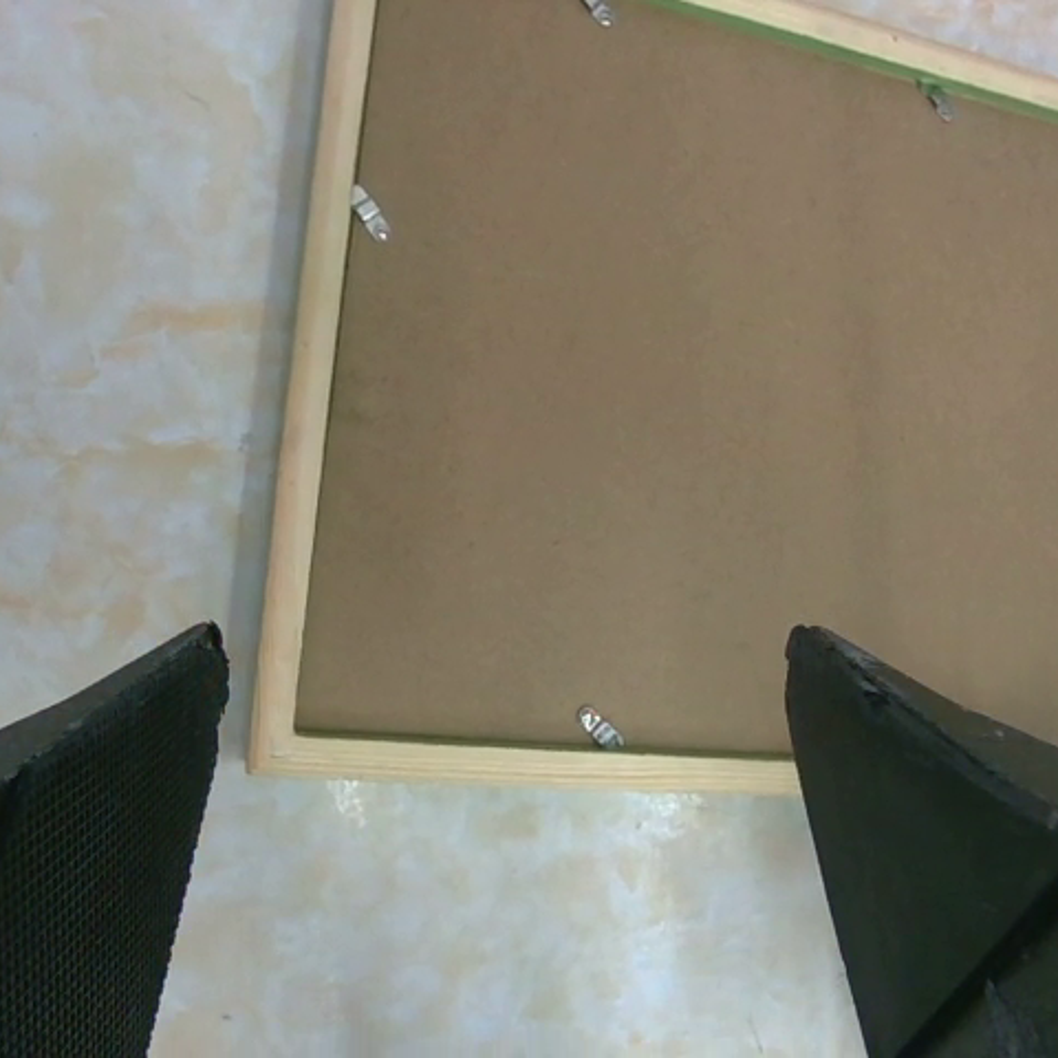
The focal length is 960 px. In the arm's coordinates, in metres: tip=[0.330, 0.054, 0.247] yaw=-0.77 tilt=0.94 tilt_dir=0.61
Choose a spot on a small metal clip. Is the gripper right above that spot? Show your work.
Small metal clip: at (364, 208)
Going straight down, the gripper lands at: (360, 607)
Error right in the picture ≈ 0.000 m
Error up in the picture ≈ 0.154 m
Picture right, in the arm's axes = (cos(yaw), sin(yaw)) = (cos(-0.77), sin(-0.77)) = (0.718, -0.696)
Picture up, in the arm's axes = (-sin(yaw), cos(yaw)) = (0.696, 0.718)
Move = error right * picture right + error up * picture up = 0.000 * (0.718, -0.696) + 0.154 * (0.696, 0.718) = (0.107, 0.111) m
Goal = tip + move = (0.330, 0.054) + (0.107, 0.111) = (0.437, 0.165) m
Distance to move = sqrt(0.107^2 + 0.111^2) = 0.154 m
Lined up (within 0.02 m)? 0.154 >= 0.02, so no
